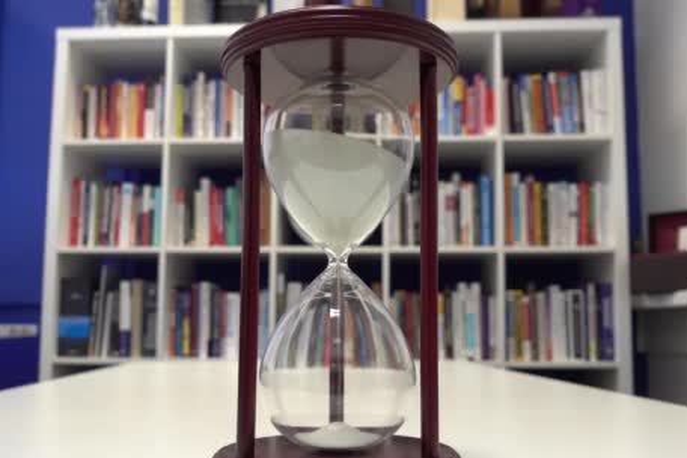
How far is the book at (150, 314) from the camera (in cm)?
269.9
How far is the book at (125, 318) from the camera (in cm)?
270.1
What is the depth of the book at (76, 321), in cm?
268.8
